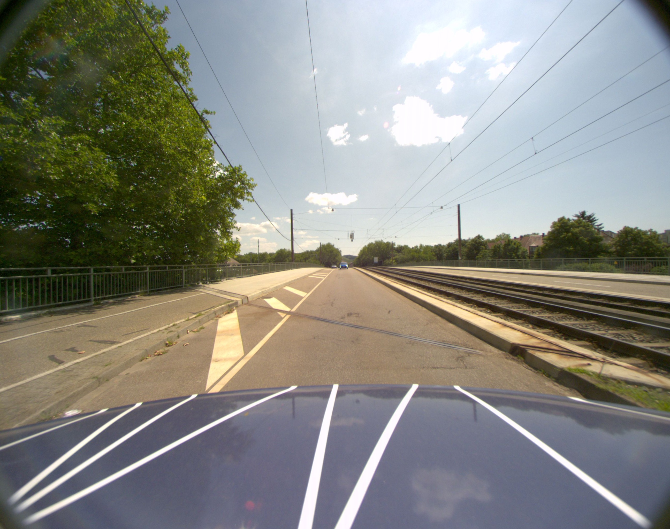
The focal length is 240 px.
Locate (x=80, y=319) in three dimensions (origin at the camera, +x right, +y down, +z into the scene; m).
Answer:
(-7.06, 1.44, 6.48)

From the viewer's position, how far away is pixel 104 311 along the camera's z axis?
7.47m

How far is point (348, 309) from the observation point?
25.6 feet

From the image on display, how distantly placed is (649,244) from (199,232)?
87197 mm

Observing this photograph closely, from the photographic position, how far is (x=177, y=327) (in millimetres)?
5744

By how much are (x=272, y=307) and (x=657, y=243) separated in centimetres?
8822

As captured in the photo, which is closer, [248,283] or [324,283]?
[248,283]

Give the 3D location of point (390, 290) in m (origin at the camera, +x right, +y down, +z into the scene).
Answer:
(2.76, 1.18, 12.02)

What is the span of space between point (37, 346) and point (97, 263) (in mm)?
5863

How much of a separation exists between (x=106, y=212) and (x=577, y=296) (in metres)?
17.7

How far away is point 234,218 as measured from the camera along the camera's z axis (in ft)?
49.2

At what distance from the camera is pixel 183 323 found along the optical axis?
6075 mm

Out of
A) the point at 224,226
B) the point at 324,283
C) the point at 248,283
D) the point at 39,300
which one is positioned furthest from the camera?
the point at 324,283

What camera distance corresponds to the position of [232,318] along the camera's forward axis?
7.47m

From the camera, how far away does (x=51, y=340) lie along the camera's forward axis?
4.78 m

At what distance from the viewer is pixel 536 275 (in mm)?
18984

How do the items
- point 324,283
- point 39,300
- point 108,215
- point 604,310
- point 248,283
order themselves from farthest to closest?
point 324,283 > point 248,283 > point 108,215 > point 39,300 > point 604,310

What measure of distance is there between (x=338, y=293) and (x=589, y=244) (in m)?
77.6

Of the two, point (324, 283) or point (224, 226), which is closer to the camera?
point (224, 226)

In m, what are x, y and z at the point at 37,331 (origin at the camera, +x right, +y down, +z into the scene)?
(-6.86, 1.48, 5.40)

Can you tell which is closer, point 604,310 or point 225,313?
point 604,310

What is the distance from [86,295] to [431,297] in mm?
12621

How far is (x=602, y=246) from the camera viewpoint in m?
57.6
